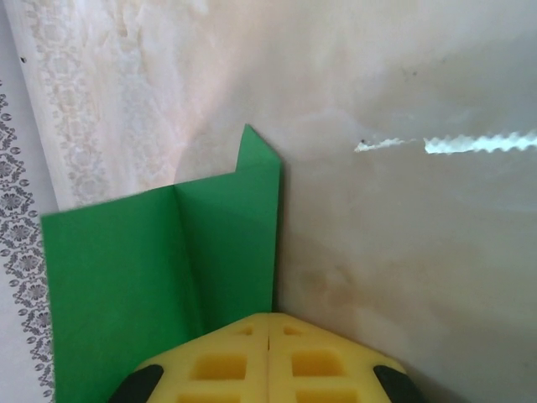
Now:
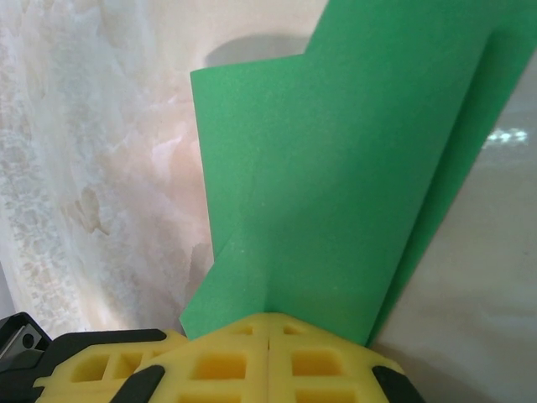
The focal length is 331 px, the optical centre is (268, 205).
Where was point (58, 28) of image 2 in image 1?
[108, 63]
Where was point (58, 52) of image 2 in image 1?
[109, 84]
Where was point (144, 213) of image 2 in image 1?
hidden
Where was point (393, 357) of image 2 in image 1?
on the gripper
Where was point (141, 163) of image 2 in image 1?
hidden
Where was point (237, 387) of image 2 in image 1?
on the gripper
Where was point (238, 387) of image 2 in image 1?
on the gripper
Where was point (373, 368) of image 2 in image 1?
on the gripper
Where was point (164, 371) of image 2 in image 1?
on the gripper
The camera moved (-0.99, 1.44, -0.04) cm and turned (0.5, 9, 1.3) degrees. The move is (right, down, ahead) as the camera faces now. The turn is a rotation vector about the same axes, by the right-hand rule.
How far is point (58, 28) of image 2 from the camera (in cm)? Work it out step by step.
Same point in image 1: (108, 63)
Lens distortion: small
Corrected for the turn = (108, 63) rotated by (-0.5, -9, -1.3) degrees = (35, 57)
Disparity in y = 57 - 28 = 29 px
Pixels from centre = 57 - 205 = -148 px
Depth = (focal length · move down - pixels from centre · move ahead) / disparity = (331 · 1.44 - (-148) · (-0.04)) / 29 = (476.64 - 5.92) / 29 = 470.72 / 29 = 16.2 cm
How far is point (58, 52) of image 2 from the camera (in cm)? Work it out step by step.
Same point in image 1: (109, 84)
Lens distortion: small
Corrected for the turn = (109, 84) rotated by (-0.5, -9, -1.3) degrees = (37, 80)
Disparity in y = 80 - 52 = 28 px
Pixels from centre = 80 - 205 = -125 px
Depth = (focal length · move down - pixels from centre · move ahead) / disparity = (331 · 1.44 - (-125) · (-0.04)) / 28 = (476.64 - 5) / 28 = 471.64 / 28 = 16.8 cm
